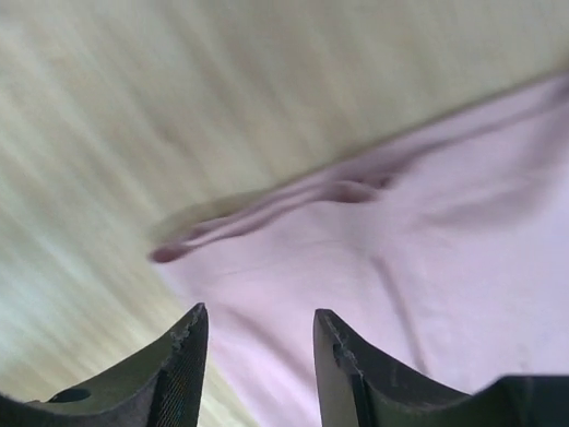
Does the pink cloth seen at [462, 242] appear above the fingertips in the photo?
Yes.
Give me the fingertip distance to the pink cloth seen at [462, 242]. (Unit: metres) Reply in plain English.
0.11 m away.
